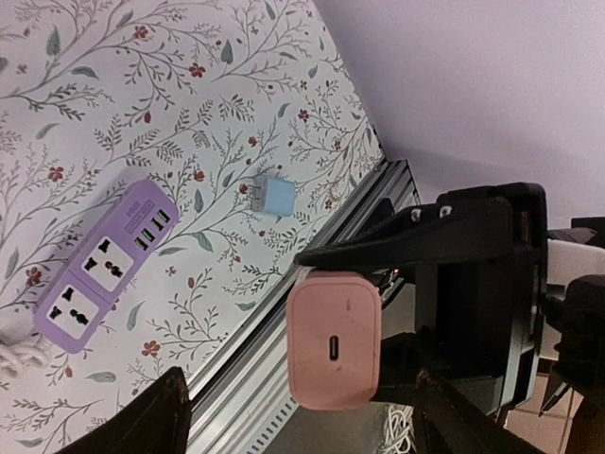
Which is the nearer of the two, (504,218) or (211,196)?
(504,218)

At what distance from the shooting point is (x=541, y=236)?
10.7 centimetres

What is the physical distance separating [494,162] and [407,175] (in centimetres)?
18.2

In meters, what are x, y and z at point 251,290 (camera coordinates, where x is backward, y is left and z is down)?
(-0.364, 0.055, 0.079)

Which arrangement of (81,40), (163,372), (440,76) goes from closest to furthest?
(81,40), (163,372), (440,76)

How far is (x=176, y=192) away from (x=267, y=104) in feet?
0.53

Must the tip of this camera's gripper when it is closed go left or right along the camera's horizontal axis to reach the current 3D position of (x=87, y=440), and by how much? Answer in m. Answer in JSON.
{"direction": "left", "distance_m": 0.048}

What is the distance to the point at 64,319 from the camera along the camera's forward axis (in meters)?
0.20

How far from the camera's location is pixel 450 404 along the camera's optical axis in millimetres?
68

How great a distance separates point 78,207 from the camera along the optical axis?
0.23 m

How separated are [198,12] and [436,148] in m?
0.46

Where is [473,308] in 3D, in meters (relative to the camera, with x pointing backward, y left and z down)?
(-0.129, -0.079, 0.039)

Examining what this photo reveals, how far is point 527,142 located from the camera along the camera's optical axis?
43.6cm

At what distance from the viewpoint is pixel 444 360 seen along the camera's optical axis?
0.12m

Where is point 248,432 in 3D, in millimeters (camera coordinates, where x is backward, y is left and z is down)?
(-352, 66, 270)

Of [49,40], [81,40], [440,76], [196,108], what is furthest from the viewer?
[440,76]

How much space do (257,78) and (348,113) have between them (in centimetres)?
18.1

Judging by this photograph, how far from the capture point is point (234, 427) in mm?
339

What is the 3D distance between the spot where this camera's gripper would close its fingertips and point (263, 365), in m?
0.31

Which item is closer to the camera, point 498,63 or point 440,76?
point 498,63

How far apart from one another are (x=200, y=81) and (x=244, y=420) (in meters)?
0.40

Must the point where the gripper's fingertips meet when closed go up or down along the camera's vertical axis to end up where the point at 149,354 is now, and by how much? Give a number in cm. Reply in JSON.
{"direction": "down", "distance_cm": 7.6}

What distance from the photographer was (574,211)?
44.9cm

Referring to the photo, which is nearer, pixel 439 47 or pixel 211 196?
pixel 211 196

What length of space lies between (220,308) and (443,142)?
1.540 feet

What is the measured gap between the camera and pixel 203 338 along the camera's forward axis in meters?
0.32

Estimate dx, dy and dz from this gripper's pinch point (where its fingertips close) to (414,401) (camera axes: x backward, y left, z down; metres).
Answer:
(0.003, -0.037, 0.006)
